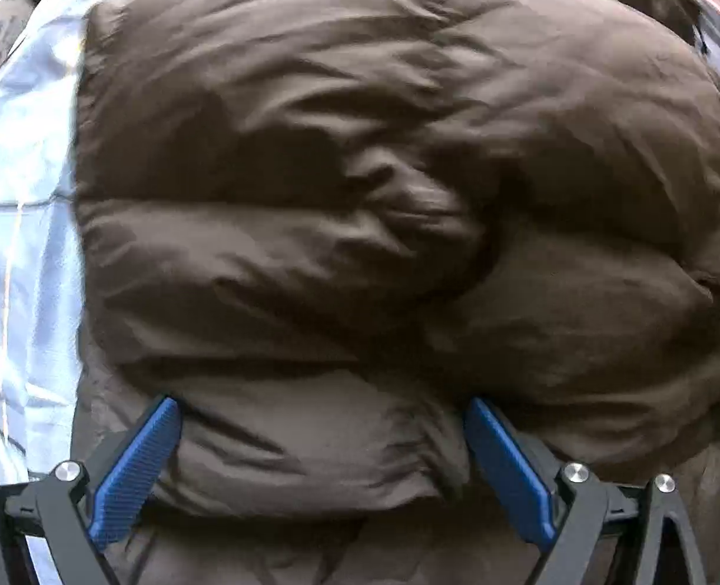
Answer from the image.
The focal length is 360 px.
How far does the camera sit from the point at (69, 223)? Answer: It's roughly 166 mm from the lens.
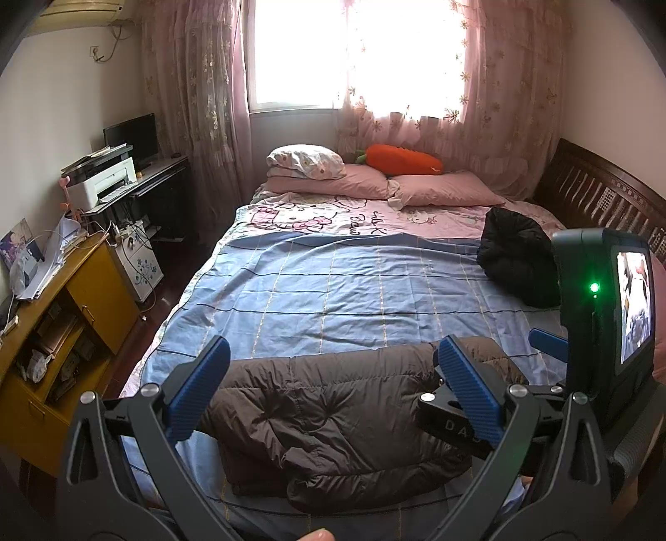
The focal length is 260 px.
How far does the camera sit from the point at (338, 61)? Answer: It's roughly 1181 mm from the lens.
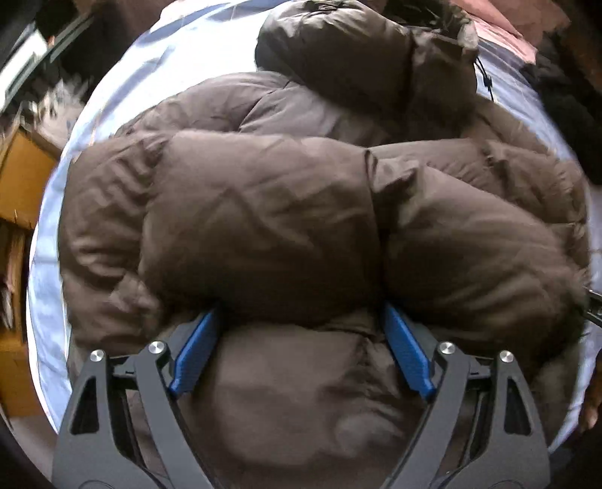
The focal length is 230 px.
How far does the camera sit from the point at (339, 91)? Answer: It's roughly 151 mm from the lens.
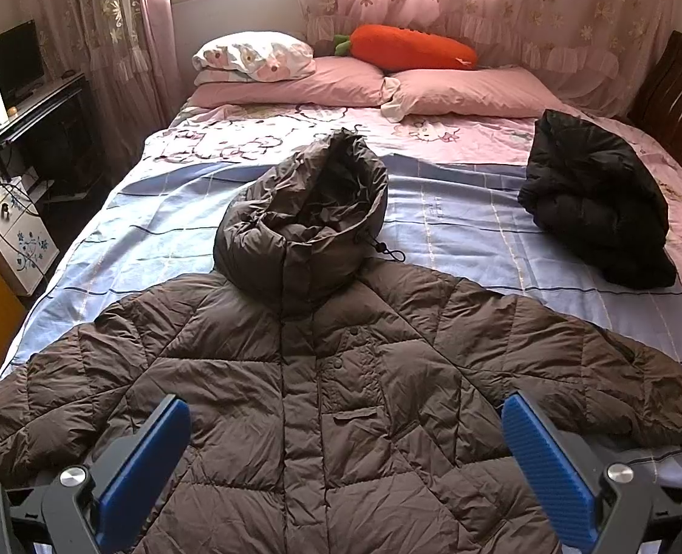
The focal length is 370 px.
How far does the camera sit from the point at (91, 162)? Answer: It's roughly 1608 mm from the lens.
